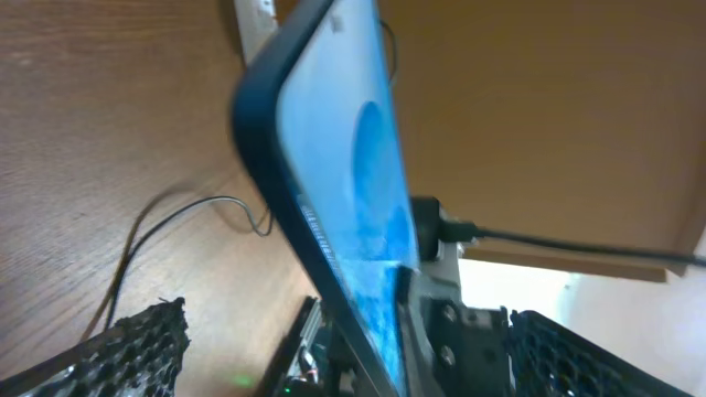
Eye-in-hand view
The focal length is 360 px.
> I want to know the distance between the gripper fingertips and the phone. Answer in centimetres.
5.7
